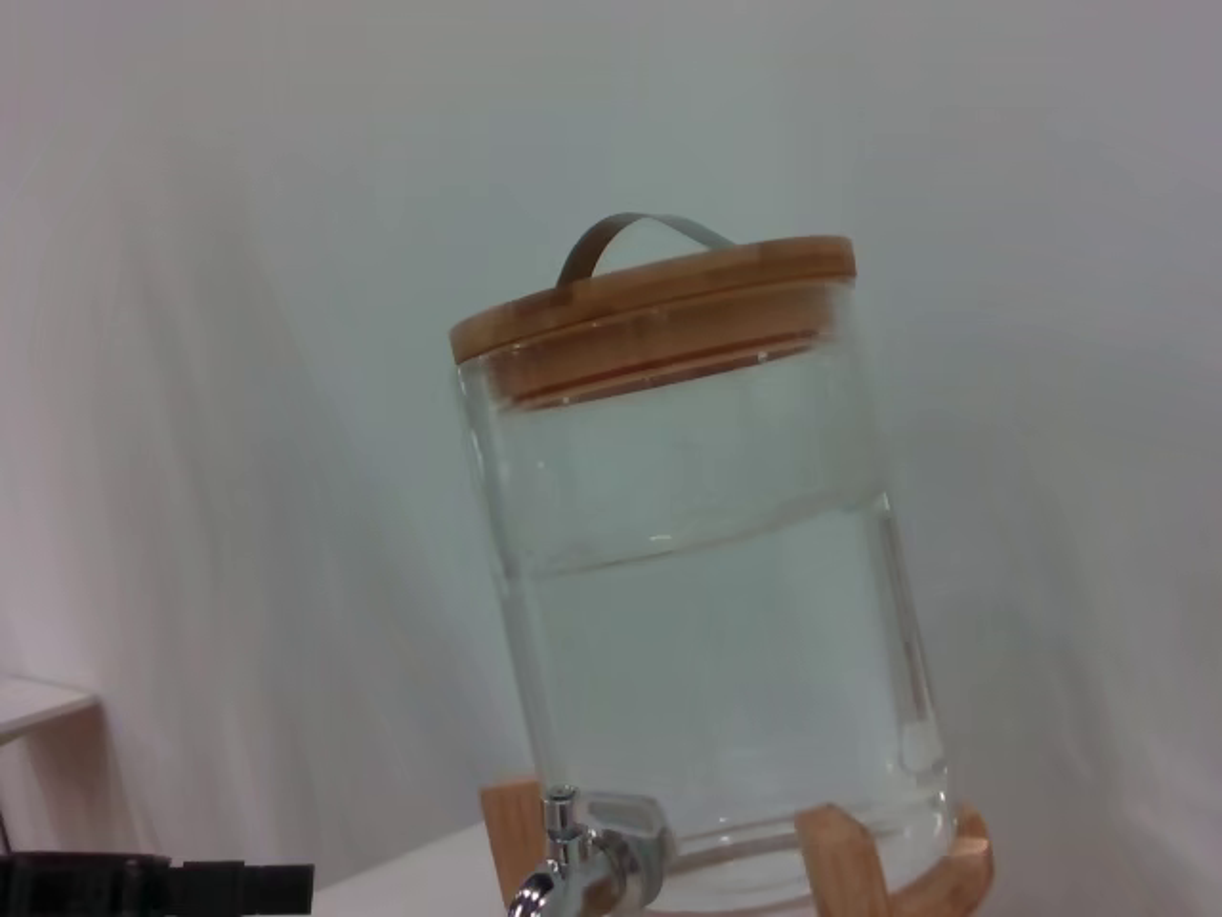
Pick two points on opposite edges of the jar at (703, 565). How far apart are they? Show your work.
Physical size: about 14.4 cm
Edges: (503, 601), (896, 531)
Size in the image = sqrt((896 - 503)^2 + (601 - 531)^2) = 399 px
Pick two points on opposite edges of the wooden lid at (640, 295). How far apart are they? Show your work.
Physical size: about 14.5 cm
Edges: (451, 335), (853, 252)
Size in the image = sqrt((853 - 451)^2 + (335 - 252)^2) = 410 px
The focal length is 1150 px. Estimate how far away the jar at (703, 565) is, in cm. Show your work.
Depth = focal length * physical size / size in the image = 1150 * 14.4 / 399 = 41.5 cm
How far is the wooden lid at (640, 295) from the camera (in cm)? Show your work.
Depth = focal length * physical size / size in the image = 1150 * 14.5 / 410 = 40.7 cm
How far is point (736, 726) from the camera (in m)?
0.384
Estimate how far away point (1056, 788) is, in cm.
52.4
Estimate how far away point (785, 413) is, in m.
0.389
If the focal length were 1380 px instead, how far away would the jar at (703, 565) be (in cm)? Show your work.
Depth = focal length * physical size / size in the image = 1380 * 14.4 / 399 = 49.8 cm
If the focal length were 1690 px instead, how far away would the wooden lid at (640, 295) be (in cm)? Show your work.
Depth = focal length * physical size / size in the image = 1690 * 14.5 / 410 = 59.8 cm
